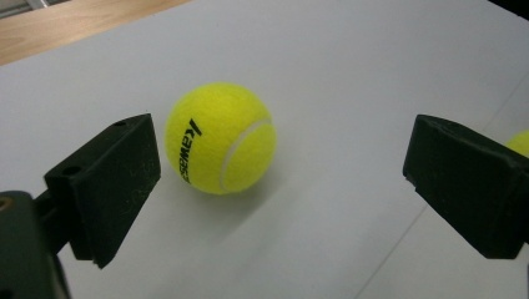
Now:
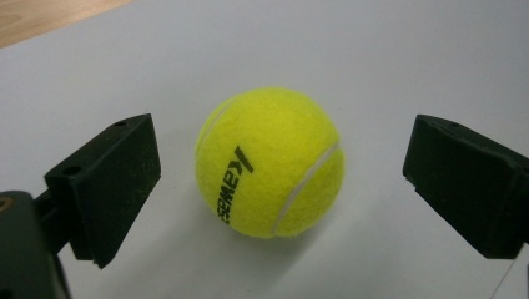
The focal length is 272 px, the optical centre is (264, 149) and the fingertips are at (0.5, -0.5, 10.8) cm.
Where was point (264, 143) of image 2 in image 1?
[209, 115]
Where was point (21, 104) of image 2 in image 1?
[25, 107]
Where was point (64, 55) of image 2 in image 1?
[62, 68]
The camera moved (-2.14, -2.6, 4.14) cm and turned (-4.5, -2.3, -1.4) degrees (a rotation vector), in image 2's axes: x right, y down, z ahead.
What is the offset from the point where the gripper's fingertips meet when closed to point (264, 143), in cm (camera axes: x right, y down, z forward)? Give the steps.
In image 1: (209, 115)
Lens distortion: small
Without the rotation = (209, 115) rotated by (4.5, 2.3, 1.4) degrees = (221, 92)
Shift in y = 92 - 143 = -51 px
Pixels from centre = 92 - 149 = -57 px
Depth = (focal length · move down - pixels from centre · move ahead) / shift = (272 · (-2.6) - (-57) · 4.14) / (-51) = (-707.2 - (-235.98)) / (-51) = -471.22 / (-51) = 9.2 cm
Right of the camera = (x - centre x) · depth / focal length = (264 - 264) · 9.2 / 272 = 0.0 cm
Down from the camera = (y - centre y) · depth / focal length = (143 - 149) · 9.2 / 272 = -0.2 cm
Offset = (right, down, depth) - fingertips = (0.0, -0.2, 9.2) - (0.5, -0.5, 10.8) = (-0.5, 0.3, -1.6) cm
Would the fingertips close on that exact spot? yes
